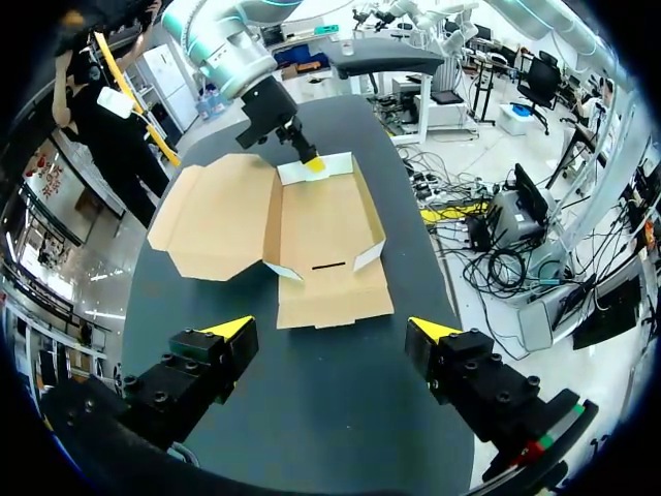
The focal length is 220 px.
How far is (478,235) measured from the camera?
94.5 centimetres

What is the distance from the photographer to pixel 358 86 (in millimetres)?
1113

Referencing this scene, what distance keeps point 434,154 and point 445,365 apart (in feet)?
5.718

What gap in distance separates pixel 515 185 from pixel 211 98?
4.134m

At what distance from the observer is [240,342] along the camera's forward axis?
101 mm

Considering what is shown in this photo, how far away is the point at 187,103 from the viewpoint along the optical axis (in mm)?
2888

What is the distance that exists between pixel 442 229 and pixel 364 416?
102.8 centimetres

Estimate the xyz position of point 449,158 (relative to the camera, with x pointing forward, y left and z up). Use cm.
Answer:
(142.4, -90.9, 64.7)

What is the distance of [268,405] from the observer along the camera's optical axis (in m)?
0.223

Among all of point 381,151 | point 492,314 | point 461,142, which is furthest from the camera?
point 461,142

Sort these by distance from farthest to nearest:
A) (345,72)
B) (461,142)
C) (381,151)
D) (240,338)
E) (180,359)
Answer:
(461,142) > (345,72) > (381,151) > (240,338) > (180,359)

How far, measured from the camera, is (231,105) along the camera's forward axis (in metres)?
3.018

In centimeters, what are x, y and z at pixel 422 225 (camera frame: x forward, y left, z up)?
(31.9, -14.1, 2.6)

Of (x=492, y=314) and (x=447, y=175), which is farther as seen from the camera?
(x=447, y=175)

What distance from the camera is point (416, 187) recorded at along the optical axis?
50.14 inches

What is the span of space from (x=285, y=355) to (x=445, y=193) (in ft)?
4.357

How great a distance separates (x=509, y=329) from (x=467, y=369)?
3.475ft

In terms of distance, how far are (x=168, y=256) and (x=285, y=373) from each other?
0.369m

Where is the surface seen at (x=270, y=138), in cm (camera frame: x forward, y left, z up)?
(53.4, 17.0, 28.3)

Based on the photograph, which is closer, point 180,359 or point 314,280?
point 180,359

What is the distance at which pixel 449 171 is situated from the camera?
1361 millimetres

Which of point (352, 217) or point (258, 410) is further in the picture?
point (352, 217)

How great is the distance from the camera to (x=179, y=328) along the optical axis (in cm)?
30.1
